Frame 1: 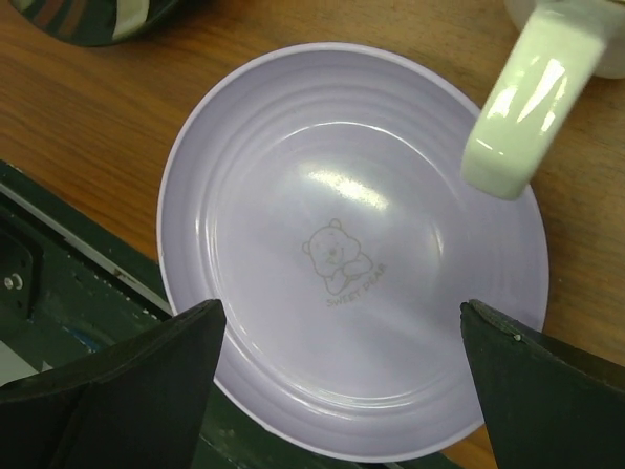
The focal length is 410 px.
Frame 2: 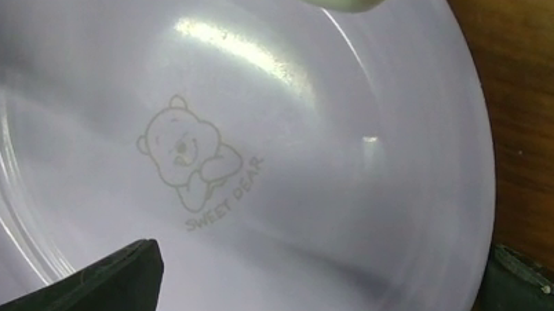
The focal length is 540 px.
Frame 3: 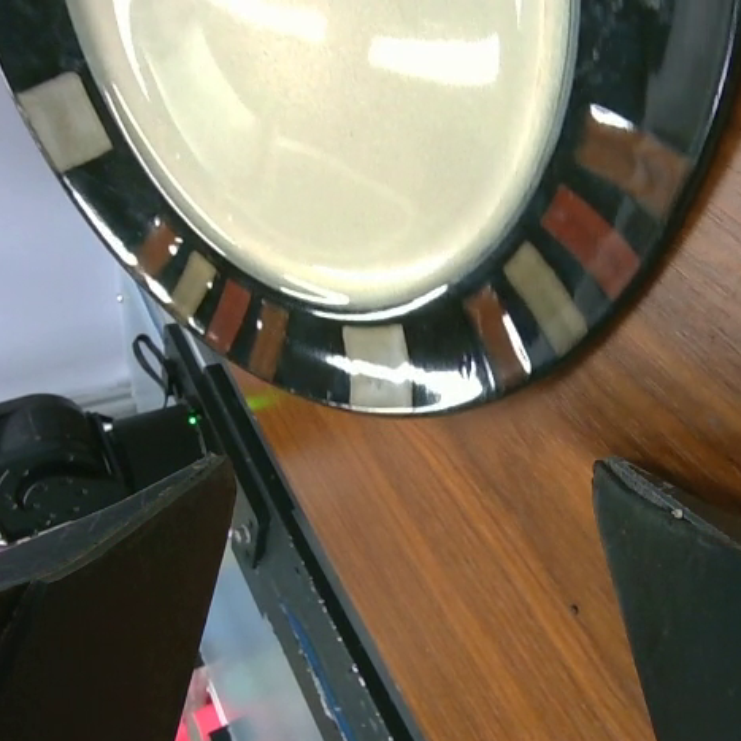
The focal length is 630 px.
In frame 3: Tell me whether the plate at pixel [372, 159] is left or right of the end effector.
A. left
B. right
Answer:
A.
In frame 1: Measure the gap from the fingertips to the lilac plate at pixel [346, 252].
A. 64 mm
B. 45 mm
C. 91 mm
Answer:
A.
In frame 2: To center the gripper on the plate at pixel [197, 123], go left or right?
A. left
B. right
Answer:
A.
